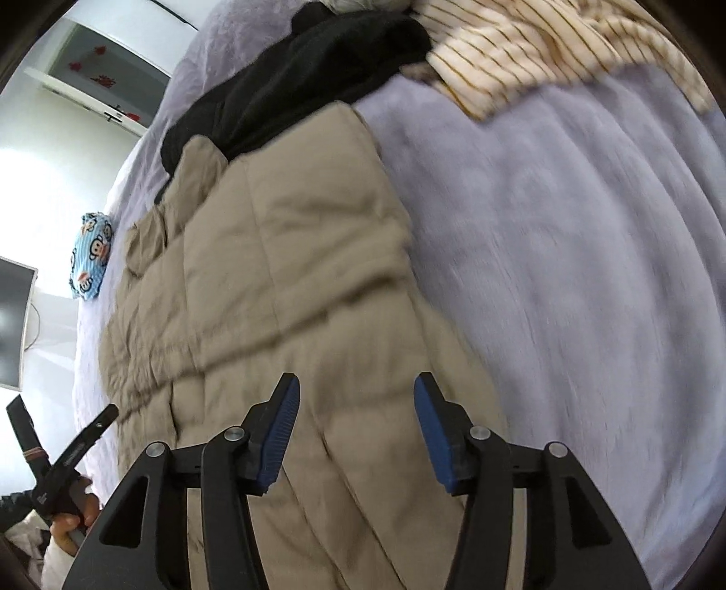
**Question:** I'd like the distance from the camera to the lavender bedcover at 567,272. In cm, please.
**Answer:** Around 11.8 centimetres.

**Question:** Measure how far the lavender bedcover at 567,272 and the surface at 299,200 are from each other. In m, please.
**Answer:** Around 0.169 metres.

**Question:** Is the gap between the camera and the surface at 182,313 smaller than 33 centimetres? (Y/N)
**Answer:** Y.

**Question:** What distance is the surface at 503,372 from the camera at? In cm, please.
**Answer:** Around 13.6 centimetres.

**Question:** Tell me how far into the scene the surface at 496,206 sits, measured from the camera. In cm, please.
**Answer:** Around 13.9 centimetres.

